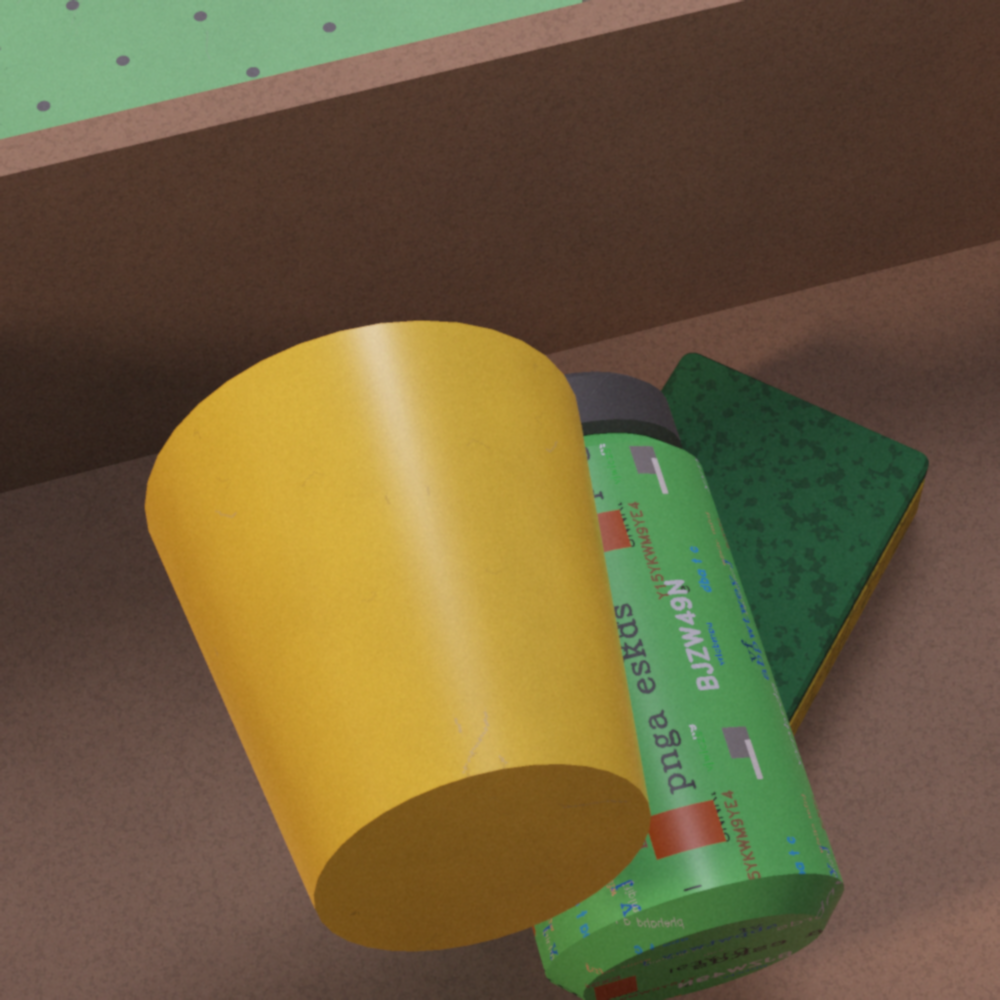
closer one? the cup located at (x=411, y=627) / pixel (x=878, y=102)
The cup located at (x=411, y=627), I think.

Depth reading at pixel (x=176, y=790)? In meters, please. A rough figure will do.
Maybe 0.57 metres.

What distance is pixel (x=544, y=58) from the camera at? In meters, please. A rough figure will do.
Looks like 0.53 metres.

Based on this photo, what's the distance between pixel (x=752, y=29) and the cup located at (x=411, y=627)? In meters, please. A rough figure will do.
Close to 0.19 metres.

does pixel (x=892, y=667) sit further than 0.4 metres away from the lens
(Y/N)
Y.

More than 0.44 metres between the camera and pixel (x=962, y=264)? (Y/N)
Y.

